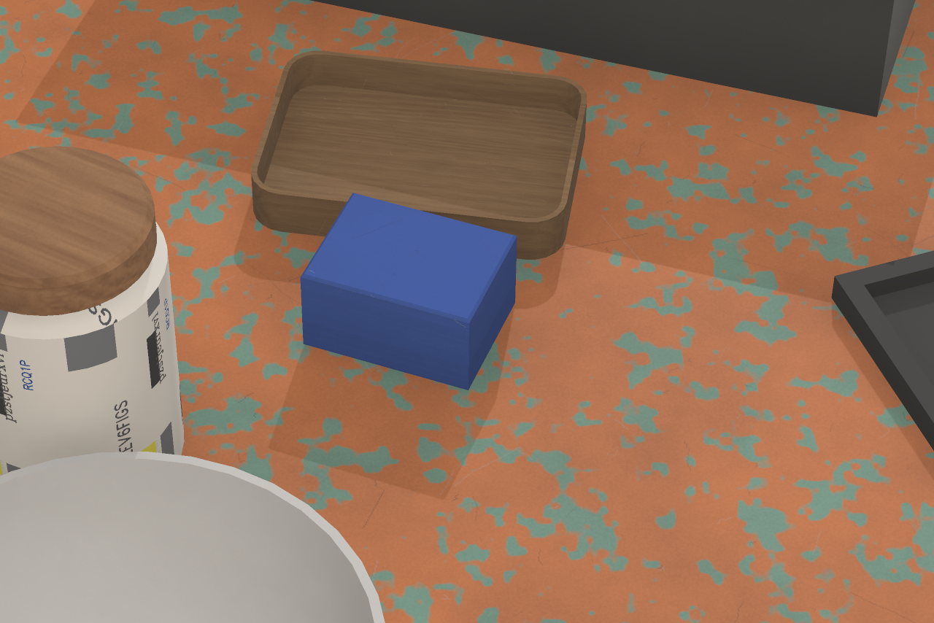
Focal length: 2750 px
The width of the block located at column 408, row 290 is 0.070 m.
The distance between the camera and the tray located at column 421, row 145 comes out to 0.992 m.
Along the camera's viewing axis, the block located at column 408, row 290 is 0.894 m out.
